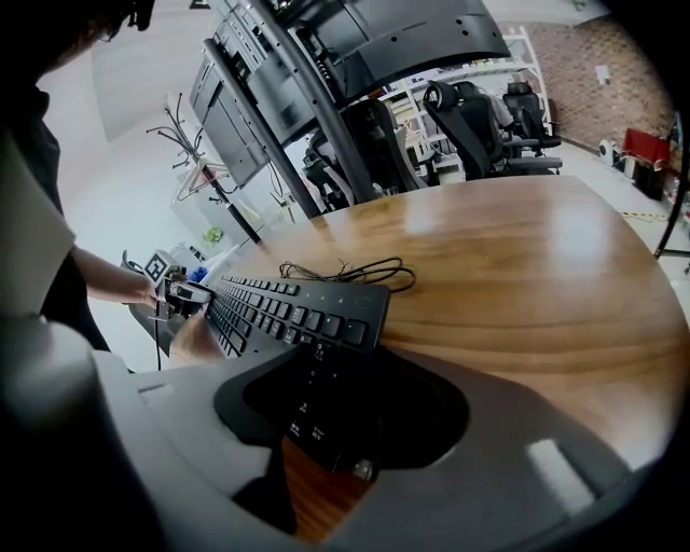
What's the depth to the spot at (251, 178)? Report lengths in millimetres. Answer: around 678 millimetres
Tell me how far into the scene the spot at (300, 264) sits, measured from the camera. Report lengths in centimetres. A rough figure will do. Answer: around 31 centimetres
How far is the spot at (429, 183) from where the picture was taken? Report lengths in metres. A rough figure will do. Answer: around 0.92 metres
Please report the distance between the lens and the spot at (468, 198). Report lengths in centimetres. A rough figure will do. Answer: around 21 centimetres
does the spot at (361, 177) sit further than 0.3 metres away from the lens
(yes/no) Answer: yes
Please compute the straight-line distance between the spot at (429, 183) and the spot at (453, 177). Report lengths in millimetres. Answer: around 1772 millimetres
